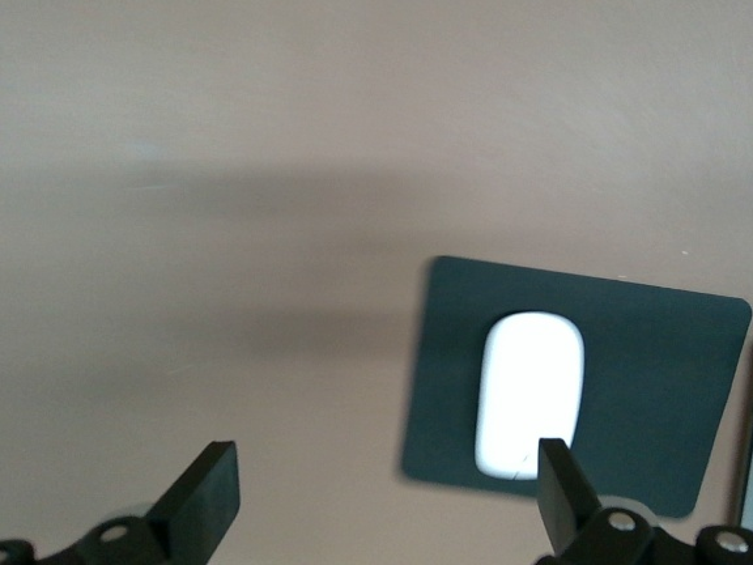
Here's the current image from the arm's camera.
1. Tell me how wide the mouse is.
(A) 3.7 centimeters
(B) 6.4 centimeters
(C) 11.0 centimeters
B
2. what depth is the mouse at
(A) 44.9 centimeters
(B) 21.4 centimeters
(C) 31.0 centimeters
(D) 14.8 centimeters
C
